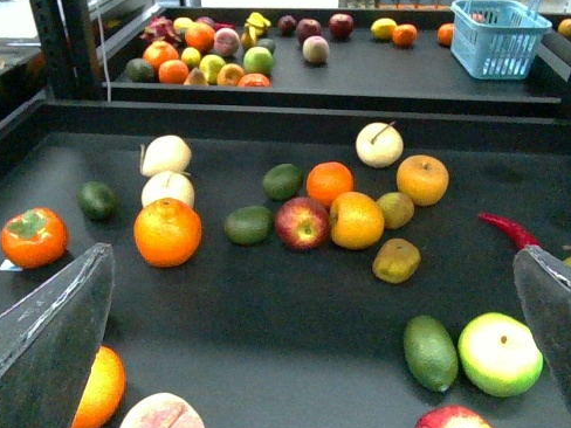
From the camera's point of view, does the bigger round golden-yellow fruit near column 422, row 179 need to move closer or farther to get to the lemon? farther
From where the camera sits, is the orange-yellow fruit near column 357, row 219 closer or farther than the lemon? closer
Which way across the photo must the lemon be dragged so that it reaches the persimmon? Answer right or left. left
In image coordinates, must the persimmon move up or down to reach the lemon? up
